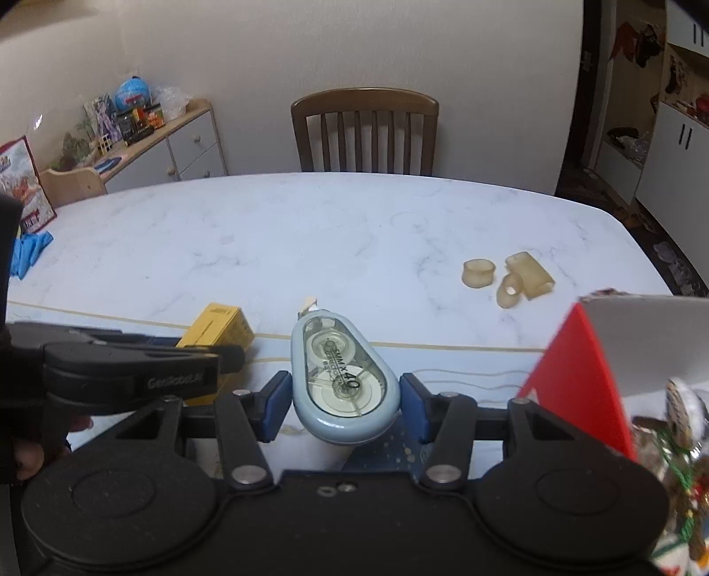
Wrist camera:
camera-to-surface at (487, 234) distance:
35.0 centimetres
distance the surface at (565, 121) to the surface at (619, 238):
85.4 centimetres
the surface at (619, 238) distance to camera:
34.3 centimetres
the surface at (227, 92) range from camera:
93.6 centimetres
